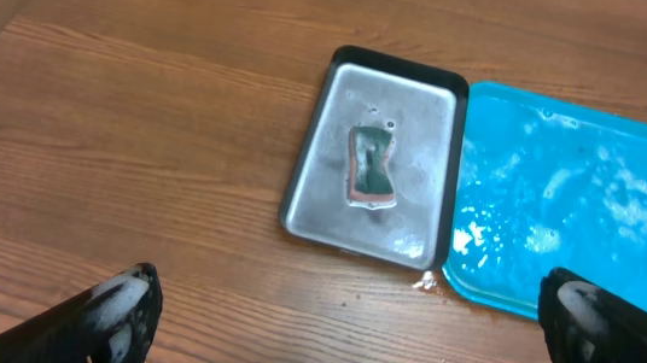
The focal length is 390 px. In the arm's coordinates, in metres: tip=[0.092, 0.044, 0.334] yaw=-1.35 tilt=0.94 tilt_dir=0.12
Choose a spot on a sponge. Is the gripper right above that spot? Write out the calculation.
Sponge: at (369, 187)
Going straight down, the gripper lands at: (303, 332)
Error right in the image: about 0.067 m
Error up in the image: about 0.157 m
Image right, in the arm's axes = (cos(yaw), sin(yaw)) = (cos(-1.35), sin(-1.35)) = (0.219, -0.976)
Image up, in the arm's axes = (-sin(yaw), cos(yaw)) = (0.976, 0.219)
Move = error right * image right + error up * image up = 0.067 * (0.219, -0.976) + 0.157 * (0.976, 0.219) = (0.168, -0.031) m
New position = tip + move = (0.092, 0.044) + (0.168, -0.031) = (0.260, 0.013) m
Distance to move = sqrt(0.168^2 + (-0.031)^2) = 0.171 m
Lined up (within 0.02 m)? 0.171 >= 0.02, so no
